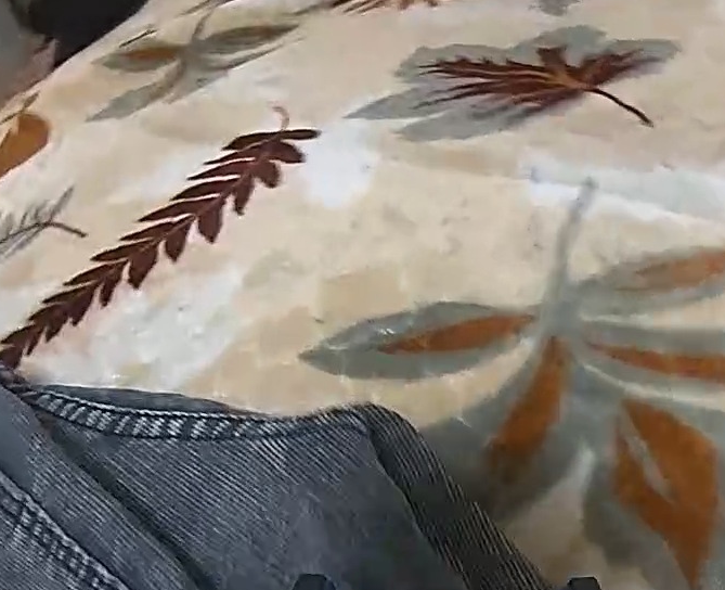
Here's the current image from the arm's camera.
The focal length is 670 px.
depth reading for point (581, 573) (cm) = 14.6
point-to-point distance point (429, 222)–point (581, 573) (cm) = 14.8
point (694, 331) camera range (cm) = 18.6
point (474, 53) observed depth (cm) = 36.1
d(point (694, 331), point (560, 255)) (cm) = 5.5
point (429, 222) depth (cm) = 25.7
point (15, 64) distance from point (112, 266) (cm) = 99.1
